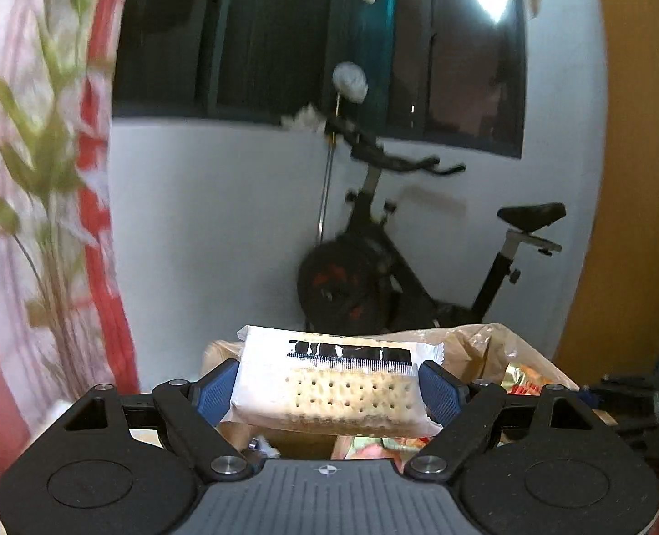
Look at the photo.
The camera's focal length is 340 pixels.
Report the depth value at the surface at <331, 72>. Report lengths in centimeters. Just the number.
160
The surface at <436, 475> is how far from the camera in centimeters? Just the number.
5
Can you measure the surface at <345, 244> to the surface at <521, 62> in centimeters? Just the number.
109
